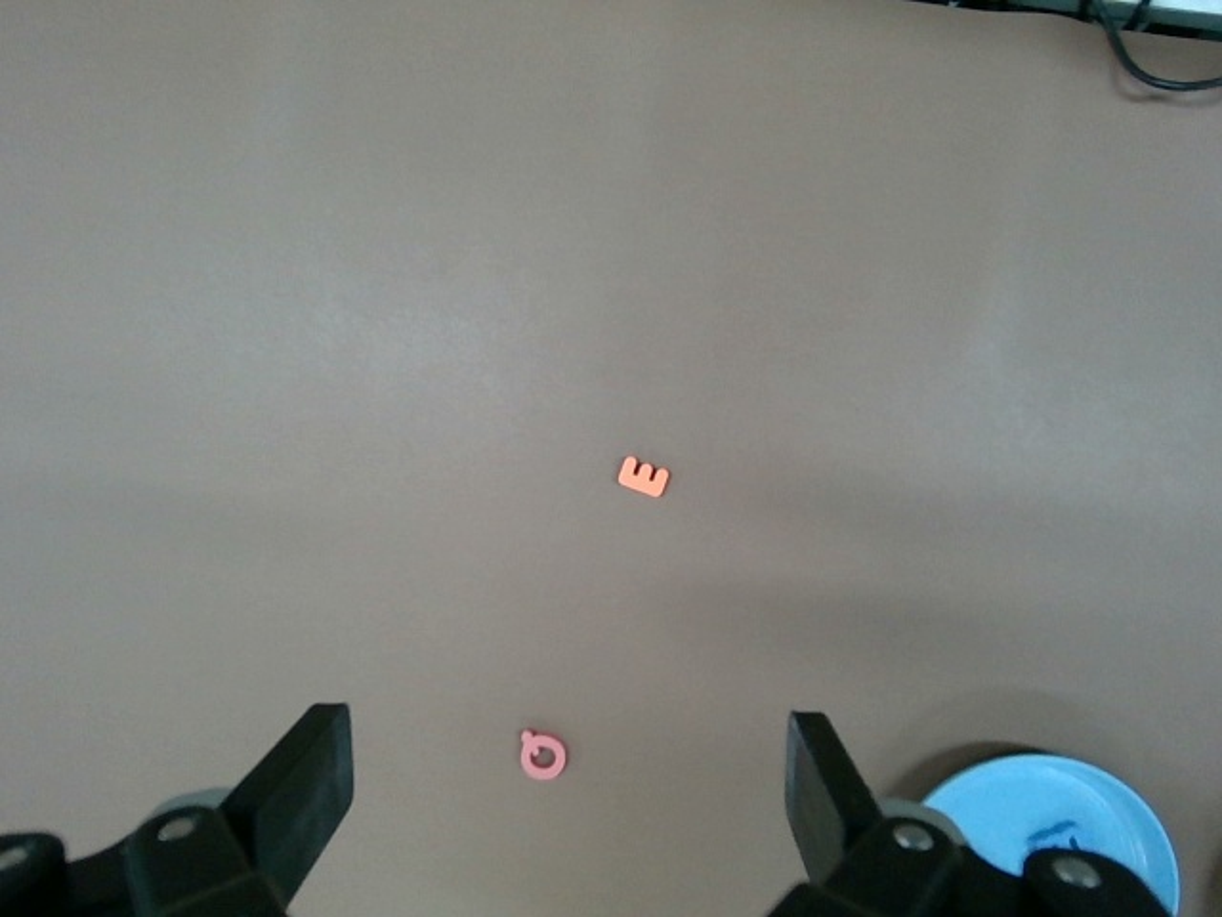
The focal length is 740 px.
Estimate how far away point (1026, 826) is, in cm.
52.4
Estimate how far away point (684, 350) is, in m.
0.515
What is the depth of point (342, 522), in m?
0.531
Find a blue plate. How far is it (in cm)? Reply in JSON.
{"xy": [1016, 807], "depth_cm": 52.3}
